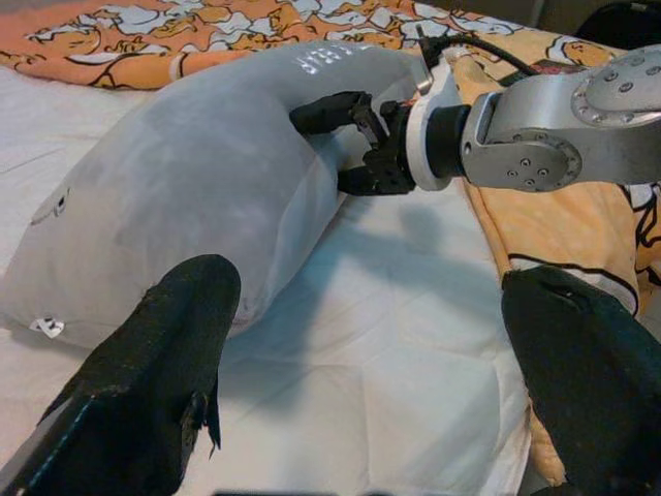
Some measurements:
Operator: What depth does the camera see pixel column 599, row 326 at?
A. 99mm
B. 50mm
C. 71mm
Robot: C. 71mm
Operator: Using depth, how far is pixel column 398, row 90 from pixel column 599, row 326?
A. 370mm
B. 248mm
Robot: A. 370mm
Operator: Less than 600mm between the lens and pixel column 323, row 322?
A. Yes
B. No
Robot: A. Yes
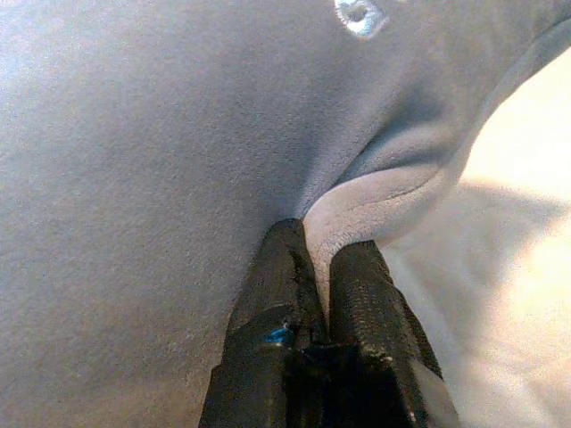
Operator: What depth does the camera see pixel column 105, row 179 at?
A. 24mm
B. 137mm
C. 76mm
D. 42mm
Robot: C. 76mm
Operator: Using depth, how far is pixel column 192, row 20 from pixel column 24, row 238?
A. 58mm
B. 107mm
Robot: A. 58mm
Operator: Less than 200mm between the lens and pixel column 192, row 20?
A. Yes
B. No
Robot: A. Yes
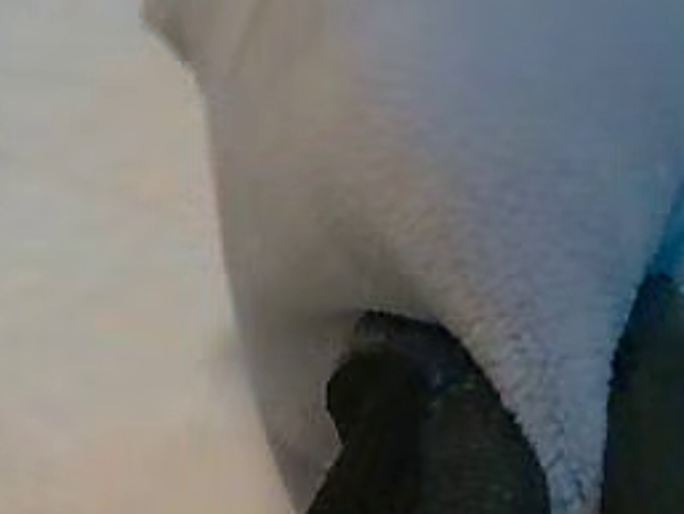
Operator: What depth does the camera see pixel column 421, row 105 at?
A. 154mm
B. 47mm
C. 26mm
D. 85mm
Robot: D. 85mm
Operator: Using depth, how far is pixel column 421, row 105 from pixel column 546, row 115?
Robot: 10mm.
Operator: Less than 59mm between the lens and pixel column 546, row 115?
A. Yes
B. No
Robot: B. No
